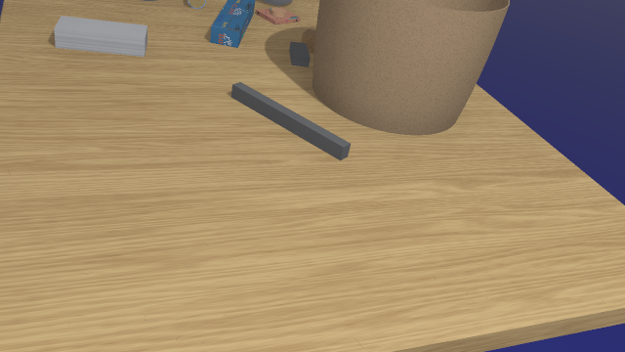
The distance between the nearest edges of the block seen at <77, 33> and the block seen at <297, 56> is 224 mm.
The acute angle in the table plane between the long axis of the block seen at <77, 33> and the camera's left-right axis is 9 deg.
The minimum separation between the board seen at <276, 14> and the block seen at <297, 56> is 117 mm.
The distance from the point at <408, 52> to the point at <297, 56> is 248 mm.
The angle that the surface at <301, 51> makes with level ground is 0 deg.
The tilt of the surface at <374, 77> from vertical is 5 deg.
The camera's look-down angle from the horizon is 33 deg.
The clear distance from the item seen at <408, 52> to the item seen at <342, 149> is 77 mm.
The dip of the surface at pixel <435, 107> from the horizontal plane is 83 deg.
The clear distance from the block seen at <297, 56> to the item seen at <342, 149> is 151 mm.
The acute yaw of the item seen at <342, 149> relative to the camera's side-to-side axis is 39 deg.
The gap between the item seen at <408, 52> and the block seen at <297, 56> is 20 mm.
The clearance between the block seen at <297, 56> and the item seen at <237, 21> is 82 mm.
